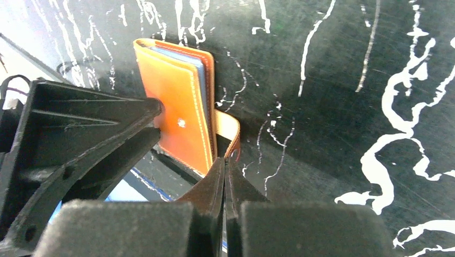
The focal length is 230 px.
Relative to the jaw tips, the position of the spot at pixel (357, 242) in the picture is lower.
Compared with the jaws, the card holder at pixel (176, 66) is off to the left.
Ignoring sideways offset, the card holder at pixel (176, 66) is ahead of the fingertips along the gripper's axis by 5 centimetres.
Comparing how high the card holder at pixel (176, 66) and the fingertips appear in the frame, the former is higher.
